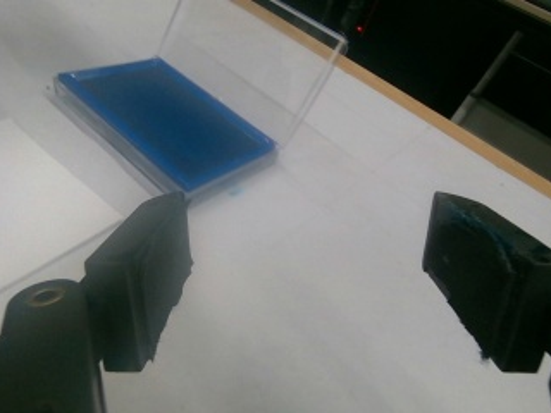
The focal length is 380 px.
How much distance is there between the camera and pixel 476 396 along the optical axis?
0.612 ft

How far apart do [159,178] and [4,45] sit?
0.608 feet

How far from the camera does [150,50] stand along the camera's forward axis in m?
0.346

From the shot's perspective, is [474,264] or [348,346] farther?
[348,346]

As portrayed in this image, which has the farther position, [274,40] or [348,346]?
[274,40]

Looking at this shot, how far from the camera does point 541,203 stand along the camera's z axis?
351 mm

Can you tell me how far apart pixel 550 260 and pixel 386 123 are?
1.093 feet

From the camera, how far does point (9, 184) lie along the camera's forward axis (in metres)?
0.196

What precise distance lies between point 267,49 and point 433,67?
157.1cm

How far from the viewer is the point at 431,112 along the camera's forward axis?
1.601 ft

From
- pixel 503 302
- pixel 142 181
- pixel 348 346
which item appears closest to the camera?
pixel 503 302

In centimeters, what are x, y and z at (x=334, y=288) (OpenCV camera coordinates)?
(3.3, 4.6, 21.0)

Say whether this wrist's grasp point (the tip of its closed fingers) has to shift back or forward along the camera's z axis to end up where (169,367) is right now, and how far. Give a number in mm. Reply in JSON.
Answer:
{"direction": "forward", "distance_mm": 43}

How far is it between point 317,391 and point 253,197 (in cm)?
12.3

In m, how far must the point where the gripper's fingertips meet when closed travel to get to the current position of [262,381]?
0.086

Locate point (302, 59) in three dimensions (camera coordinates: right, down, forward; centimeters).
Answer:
(1.8, -10.1, 25.7)

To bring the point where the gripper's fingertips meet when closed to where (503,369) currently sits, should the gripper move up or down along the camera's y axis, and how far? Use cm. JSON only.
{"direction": "down", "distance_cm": 2.6}

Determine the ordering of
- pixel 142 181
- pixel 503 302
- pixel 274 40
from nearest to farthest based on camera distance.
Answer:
pixel 503 302
pixel 142 181
pixel 274 40

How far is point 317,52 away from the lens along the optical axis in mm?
251

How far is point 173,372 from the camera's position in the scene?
0.506ft

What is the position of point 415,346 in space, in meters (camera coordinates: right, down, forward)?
(0.075, 0.075, 0.198)

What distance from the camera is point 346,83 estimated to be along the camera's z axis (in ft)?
1.381

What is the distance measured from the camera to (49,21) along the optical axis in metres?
0.329

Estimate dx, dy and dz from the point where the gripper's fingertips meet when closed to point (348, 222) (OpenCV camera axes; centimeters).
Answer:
(4.0, 0.5, 14.1)

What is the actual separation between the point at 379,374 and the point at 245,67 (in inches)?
8.75

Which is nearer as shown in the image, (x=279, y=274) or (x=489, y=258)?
(x=489, y=258)

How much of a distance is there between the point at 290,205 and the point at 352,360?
0.105 meters
